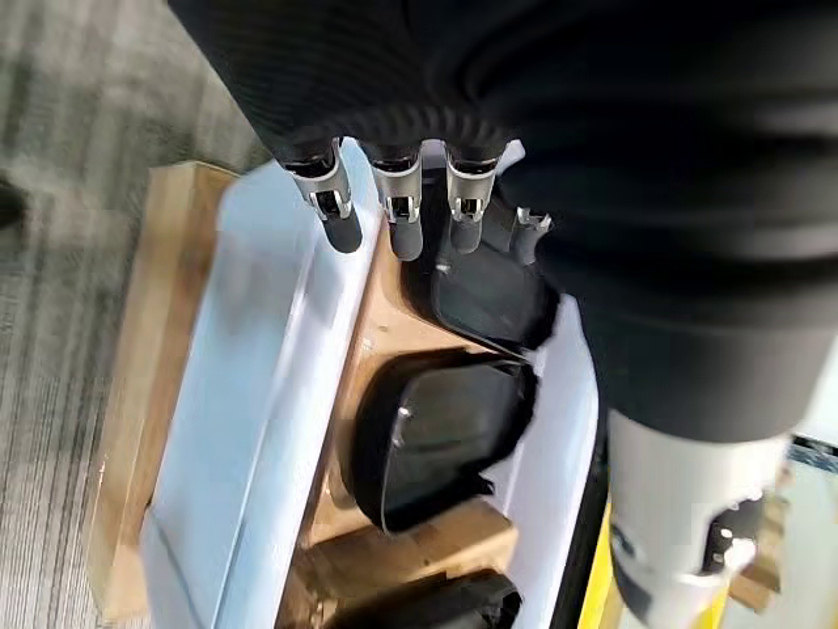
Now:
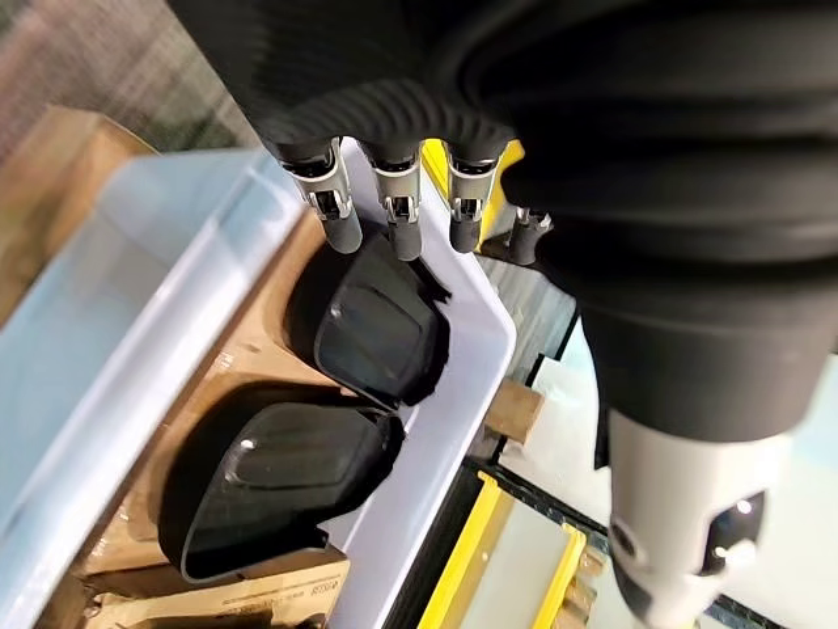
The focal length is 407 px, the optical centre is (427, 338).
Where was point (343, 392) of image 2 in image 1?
[471, 350]
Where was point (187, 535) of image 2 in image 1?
[382, 496]
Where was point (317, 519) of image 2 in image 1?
[479, 467]
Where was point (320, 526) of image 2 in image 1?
[483, 474]
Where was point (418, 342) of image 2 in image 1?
[525, 286]
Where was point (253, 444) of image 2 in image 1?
[409, 412]
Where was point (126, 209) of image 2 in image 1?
[243, 236]
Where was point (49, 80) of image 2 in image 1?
[143, 147]
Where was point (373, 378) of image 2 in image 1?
[493, 326]
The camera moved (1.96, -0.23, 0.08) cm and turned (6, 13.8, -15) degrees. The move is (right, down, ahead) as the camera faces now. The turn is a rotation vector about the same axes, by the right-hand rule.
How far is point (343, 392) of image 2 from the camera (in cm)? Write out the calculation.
Same point in image 1: (471, 350)
Lens distortion: small
Corrected for the turn = (471, 350) rotated by (-6, -13.8, 15) degrees = (363, 391)
Parallax in x = 363 - 343 = 20 px
Pixels from centre = 363 - 427 = -64 px
Depth = (focal length * move right - pixels from centre * move ahead) / parallax = (407 * 1.96 - (-64) * 0.08) / 20 = (797.72 - (-5.12)) / 20 = 802.84 / 20 = 40.1 cm
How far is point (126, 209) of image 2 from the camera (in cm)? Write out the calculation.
Same point in image 1: (243, 236)
Lens distortion: small
Corrected for the turn = (243, 236) rotated by (-6, -13.8, 15) degrees = (150, 206)
Parallax in x = 150 - 126 = 24 px
Pixels from centre = 150 - 427 = -277 px
Depth = (focal length * move right - pixels from centre * move ahead) / parallax = (407 * 1.96 - (-277) * 0.08) / 24 = (797.72 - (-22.16)) / 24 = 819.88 / 24 = 34.2 cm
